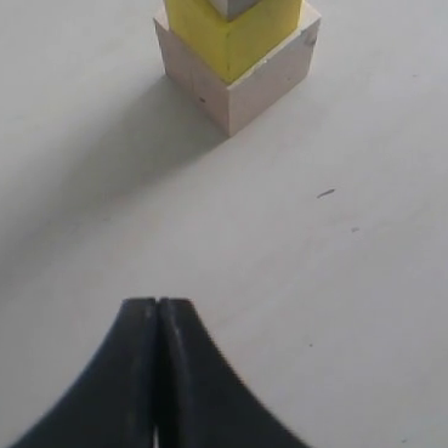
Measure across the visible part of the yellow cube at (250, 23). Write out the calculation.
Physical size ≈ 8.0 cm
Edge pixels: (169, 20), (296, 26)
Size in pixels = sqrt((296 - 169)^2 + (26 - 20)^2) = 127 px
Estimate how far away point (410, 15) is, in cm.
46.7
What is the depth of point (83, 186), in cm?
45.7
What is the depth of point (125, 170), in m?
0.456
